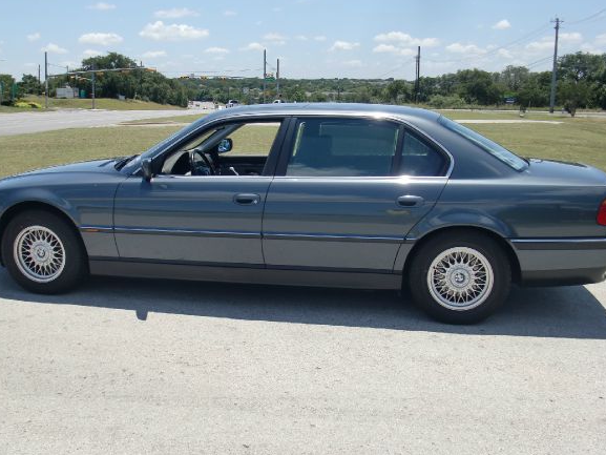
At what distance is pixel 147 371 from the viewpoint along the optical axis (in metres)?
3.89

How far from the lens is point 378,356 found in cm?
415

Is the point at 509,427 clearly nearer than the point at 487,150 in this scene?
Yes

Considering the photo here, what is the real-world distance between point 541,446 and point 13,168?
1293cm

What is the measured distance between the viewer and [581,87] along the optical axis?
212ft

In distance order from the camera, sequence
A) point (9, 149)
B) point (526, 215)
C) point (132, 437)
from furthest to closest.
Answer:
point (9, 149)
point (526, 215)
point (132, 437)

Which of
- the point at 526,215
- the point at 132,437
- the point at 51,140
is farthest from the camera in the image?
the point at 51,140

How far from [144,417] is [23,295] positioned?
2460mm

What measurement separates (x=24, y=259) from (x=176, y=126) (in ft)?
95.6

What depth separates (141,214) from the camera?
196 inches

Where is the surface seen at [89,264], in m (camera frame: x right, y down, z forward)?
(-1.71, 0.30, 5.18)

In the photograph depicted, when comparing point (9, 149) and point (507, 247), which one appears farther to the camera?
point (9, 149)

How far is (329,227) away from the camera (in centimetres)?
471

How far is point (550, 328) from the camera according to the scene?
4.69 meters

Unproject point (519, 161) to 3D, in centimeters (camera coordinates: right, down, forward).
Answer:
(171, -52, 513)

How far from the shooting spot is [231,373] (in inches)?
153

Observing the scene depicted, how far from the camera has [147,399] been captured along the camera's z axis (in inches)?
139

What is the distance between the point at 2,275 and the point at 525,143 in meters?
20.3

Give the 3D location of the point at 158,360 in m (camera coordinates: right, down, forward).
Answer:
(-0.91, 0.83, 4.04)

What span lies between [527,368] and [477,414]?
744 millimetres

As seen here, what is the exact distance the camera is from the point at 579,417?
341 centimetres

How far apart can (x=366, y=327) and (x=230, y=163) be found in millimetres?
2284
